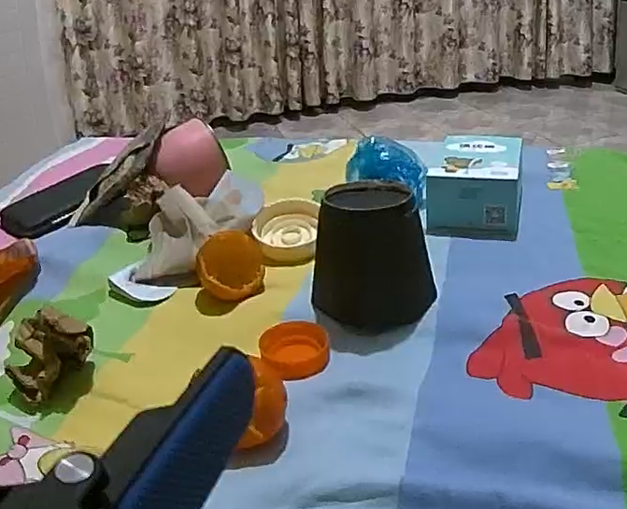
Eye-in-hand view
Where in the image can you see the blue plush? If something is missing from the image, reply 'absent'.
absent
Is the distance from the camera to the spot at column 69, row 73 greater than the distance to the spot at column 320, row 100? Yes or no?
no
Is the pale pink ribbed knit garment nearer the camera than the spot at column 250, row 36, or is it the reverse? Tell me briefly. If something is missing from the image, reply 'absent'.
absent
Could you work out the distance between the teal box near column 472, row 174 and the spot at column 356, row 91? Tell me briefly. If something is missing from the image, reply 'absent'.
Straight line: 2.32 m.
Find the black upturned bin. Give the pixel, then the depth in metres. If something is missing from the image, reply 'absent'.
column 372, row 258, 0.32 m
